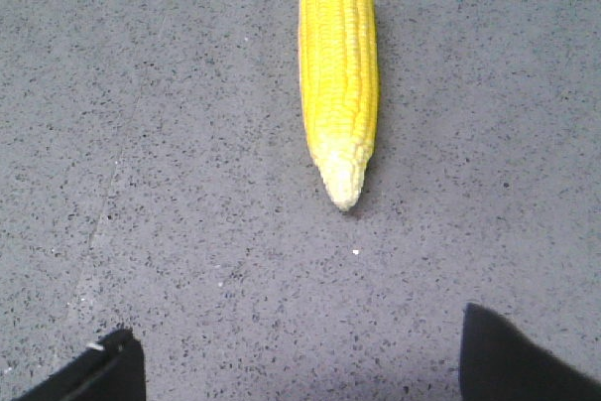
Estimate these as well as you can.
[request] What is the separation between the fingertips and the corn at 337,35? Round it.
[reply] Approximately 9 inches.
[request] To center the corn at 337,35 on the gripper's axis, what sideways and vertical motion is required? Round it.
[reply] Right 1 inch, then up 3 inches.
